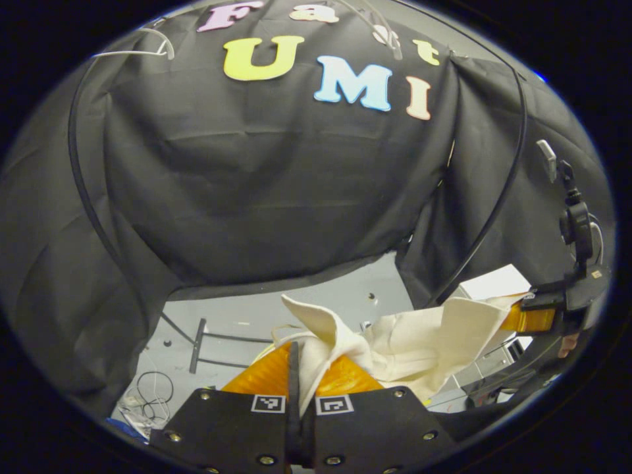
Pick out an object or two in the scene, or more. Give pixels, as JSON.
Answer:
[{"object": "black rail", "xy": [78, 171]}, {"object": "cream garment", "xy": [407, 339]}]

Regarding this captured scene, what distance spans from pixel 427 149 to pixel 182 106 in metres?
1.20

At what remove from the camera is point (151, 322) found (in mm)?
728

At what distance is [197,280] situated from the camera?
3.149 feet

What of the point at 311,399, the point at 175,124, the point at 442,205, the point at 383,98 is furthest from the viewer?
the point at 442,205

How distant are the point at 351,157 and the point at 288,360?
0.94 meters

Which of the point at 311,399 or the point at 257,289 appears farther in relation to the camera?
the point at 257,289

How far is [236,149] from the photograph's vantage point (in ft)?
2.30

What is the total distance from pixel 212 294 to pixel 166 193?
63.5cm

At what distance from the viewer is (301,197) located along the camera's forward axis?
915 millimetres

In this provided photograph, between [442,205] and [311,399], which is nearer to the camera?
[311,399]

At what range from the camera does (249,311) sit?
97.5 cm

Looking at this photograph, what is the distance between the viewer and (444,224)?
1.22m

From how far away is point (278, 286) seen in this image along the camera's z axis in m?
1.12

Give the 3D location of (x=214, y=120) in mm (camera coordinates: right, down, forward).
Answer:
(-366, -495, 601)

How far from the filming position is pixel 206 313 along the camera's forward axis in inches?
35.61

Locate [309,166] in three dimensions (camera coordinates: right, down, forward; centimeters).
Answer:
(-2.3, -34.0, 84.5)

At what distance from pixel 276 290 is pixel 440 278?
1052 mm
